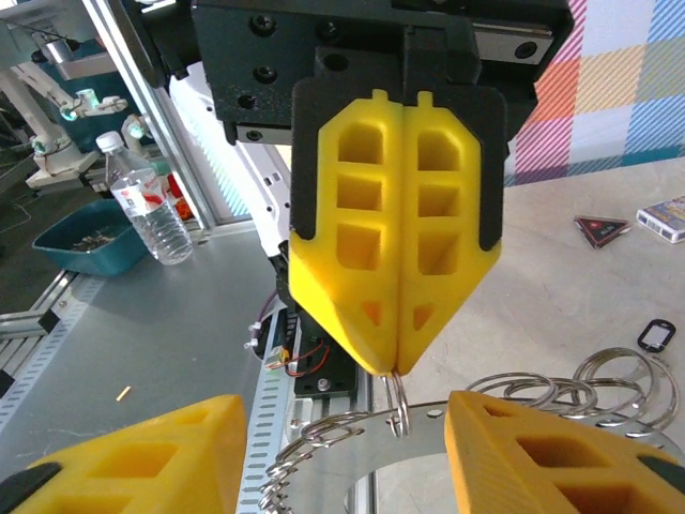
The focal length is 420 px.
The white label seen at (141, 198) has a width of 6.5 cm.
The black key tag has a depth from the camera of 42.2 cm.
